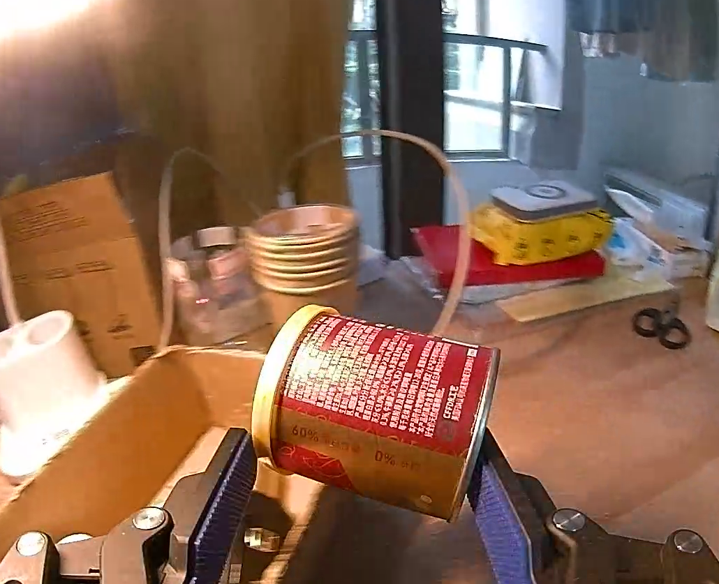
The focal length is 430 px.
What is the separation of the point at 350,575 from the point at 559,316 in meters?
0.286

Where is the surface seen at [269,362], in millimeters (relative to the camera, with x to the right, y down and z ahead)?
(-25, 19, 115)

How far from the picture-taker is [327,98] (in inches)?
14.52

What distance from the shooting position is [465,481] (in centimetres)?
9.8

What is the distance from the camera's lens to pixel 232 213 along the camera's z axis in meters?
0.412

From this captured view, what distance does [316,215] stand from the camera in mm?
303

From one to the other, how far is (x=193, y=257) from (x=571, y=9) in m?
1.729

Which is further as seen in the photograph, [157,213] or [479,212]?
[479,212]

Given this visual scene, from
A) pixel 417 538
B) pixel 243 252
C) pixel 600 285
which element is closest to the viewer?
pixel 417 538

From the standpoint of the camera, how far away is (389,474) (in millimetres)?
103

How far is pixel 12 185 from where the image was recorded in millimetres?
281

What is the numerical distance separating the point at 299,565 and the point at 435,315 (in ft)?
0.888

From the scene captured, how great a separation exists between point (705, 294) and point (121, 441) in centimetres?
55.7

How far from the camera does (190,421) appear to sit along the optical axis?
248 millimetres

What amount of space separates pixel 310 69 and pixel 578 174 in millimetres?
2167

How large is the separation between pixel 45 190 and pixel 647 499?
41.6 centimetres

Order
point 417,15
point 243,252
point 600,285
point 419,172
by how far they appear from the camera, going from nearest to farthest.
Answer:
1. point 243,252
2. point 600,285
3. point 417,15
4. point 419,172

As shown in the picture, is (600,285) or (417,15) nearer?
(600,285)

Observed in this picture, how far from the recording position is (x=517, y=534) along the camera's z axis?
71mm

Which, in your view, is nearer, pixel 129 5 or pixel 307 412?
pixel 307 412

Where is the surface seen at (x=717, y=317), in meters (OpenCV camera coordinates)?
(0.346, 0.018, 0.309)

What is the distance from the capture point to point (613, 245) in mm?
418

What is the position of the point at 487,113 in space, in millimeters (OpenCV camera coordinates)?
(703, -995, 2166)
